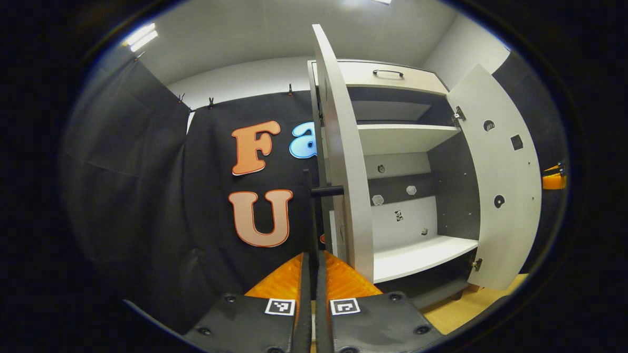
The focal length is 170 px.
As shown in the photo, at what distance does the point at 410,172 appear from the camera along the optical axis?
0.931 ft

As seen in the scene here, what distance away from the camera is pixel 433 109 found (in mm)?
225

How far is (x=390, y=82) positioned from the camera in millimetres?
189

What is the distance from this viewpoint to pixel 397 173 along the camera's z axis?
0.281m

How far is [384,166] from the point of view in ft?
0.929

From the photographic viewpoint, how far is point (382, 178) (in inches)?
11.07
